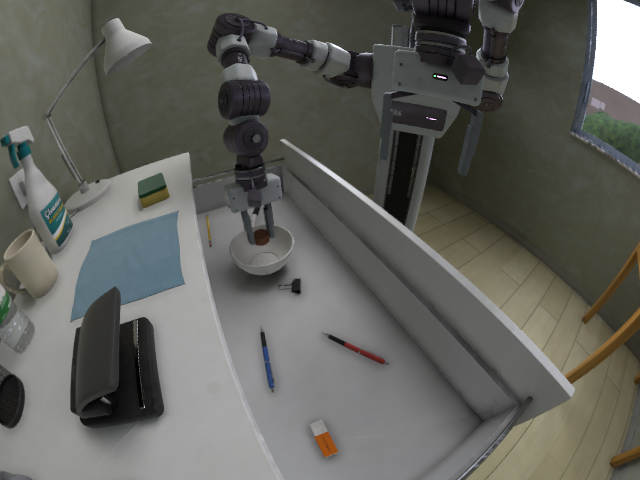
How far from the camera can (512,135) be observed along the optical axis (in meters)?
1.401

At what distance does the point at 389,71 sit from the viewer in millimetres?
554

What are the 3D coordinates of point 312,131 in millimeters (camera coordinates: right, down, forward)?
(-49, -713, 1550)

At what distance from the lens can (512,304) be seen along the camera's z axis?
3.864ft

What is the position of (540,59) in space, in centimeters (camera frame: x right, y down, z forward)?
(151.2, -123.7, 91.7)

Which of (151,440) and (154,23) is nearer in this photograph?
(151,440)

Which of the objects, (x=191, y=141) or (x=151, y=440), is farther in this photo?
(x=191, y=141)

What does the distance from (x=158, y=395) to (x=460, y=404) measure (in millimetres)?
450

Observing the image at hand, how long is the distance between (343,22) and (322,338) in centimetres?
170.3

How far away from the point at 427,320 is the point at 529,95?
1.904 m

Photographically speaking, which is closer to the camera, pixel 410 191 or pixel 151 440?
pixel 151 440

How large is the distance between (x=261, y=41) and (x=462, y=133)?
1.999 meters

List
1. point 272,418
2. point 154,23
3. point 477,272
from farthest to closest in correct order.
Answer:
point 477,272
point 154,23
point 272,418

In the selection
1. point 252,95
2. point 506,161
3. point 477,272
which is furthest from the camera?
point 506,161

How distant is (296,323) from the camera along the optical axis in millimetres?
477

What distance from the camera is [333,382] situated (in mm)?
382

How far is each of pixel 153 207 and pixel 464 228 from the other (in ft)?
6.539

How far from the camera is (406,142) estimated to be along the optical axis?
0.839 meters

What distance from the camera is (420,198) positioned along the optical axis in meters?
0.970

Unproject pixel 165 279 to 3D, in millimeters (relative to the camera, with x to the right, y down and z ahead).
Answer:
(-205, 52, 288)

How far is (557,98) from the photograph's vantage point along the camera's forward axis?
94.9 cm

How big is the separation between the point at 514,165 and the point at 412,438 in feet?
6.585

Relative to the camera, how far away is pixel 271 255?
618 millimetres
